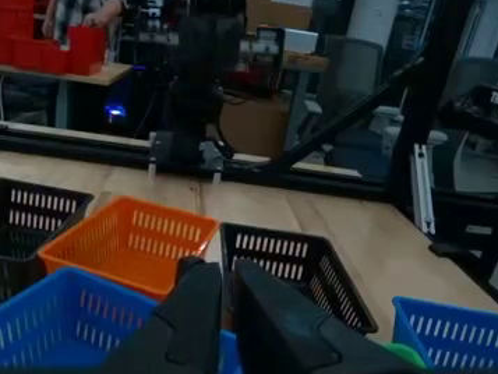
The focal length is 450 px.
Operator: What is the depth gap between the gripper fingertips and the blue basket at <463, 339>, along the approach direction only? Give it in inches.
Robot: 8.5 inches.
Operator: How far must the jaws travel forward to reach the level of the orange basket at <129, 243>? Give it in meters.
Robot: 0.373 meters.
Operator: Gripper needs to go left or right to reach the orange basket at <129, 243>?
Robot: Left.
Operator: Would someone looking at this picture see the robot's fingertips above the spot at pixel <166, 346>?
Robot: Yep.
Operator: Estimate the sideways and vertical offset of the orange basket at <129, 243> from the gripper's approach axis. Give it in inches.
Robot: Left 3.3 inches; down 6.3 inches.
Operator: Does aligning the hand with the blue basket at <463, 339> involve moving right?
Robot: Yep.
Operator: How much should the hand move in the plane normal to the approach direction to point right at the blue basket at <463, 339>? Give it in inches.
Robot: Right 8.4 inches; down 7.0 inches.
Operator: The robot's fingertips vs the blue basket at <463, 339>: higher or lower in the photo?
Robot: Higher.
